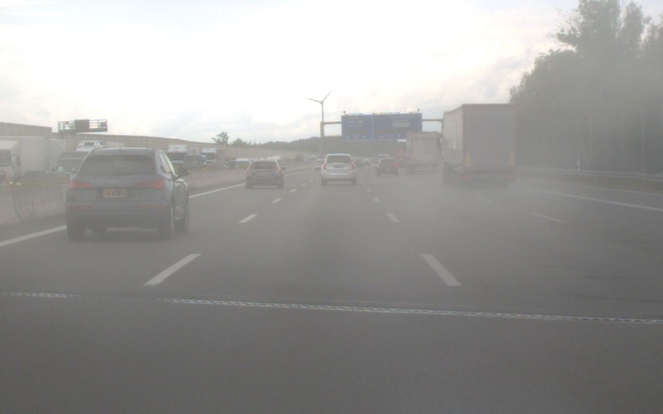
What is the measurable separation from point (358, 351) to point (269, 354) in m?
0.70

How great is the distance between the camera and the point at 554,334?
13915 millimetres

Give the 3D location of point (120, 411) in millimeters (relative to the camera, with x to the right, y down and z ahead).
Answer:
(-1263, 1217, 9847)

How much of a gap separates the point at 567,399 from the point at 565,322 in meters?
4.46

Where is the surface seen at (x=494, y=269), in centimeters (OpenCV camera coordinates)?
(220, 83, 2205)

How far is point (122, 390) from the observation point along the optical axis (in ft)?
35.0

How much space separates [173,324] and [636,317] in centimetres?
432

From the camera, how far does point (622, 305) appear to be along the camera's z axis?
16756 millimetres

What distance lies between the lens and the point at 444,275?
68.2 feet

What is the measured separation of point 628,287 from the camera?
18883mm

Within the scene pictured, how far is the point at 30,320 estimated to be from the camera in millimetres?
15184

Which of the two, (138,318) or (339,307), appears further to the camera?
(339,307)

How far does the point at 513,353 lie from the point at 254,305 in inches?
191

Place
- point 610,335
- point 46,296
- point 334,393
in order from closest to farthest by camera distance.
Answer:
point 334,393, point 610,335, point 46,296

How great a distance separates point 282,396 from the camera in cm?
1043

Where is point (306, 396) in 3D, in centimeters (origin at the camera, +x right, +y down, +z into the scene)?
(-16, 119, 1037)

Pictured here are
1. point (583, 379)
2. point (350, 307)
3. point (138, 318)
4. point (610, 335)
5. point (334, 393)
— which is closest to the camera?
point (334, 393)

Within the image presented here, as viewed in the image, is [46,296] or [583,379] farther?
[46,296]

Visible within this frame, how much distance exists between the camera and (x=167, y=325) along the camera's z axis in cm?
1465

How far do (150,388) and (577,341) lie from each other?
4.14m

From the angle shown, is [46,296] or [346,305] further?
[46,296]

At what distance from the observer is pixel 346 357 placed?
40.9 feet

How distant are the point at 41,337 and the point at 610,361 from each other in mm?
4864
